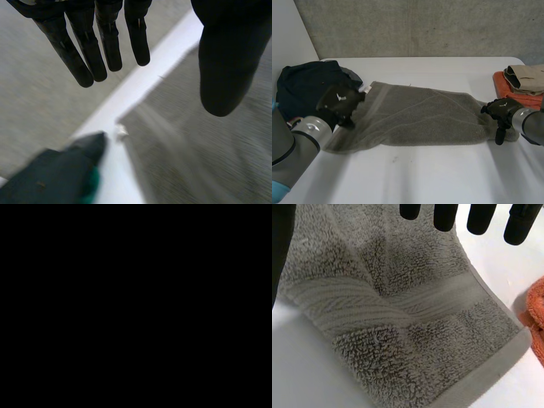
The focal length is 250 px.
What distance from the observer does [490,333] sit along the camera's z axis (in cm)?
23.9

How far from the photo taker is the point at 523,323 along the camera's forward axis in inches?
10.76

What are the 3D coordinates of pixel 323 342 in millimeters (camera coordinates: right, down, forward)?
(-55, 24, 159)

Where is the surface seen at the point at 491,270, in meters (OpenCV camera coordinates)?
(0.102, -0.043, 0.312)

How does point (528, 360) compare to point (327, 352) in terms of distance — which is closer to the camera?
point (327, 352)

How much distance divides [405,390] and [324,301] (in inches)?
2.96

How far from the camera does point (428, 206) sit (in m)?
0.246

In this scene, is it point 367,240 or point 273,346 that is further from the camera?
point 367,240

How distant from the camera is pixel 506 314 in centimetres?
27.0

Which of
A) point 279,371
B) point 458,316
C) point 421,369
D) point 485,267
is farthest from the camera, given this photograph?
point 485,267

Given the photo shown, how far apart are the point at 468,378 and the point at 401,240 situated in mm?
131

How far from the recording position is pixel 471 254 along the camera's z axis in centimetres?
30.7

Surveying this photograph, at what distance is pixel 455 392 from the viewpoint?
182mm

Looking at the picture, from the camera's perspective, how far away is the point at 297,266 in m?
0.150

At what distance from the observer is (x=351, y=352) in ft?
0.490

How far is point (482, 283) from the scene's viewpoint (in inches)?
11.02

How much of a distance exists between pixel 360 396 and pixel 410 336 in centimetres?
5.7

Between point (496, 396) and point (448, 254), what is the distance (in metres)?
0.143

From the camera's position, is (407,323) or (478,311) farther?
(478,311)

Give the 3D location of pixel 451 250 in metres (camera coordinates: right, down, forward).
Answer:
(0.044, -0.057, 0.263)

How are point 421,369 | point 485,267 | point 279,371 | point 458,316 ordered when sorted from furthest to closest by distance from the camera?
point 485,267
point 458,316
point 421,369
point 279,371

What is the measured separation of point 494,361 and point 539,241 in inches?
12.83
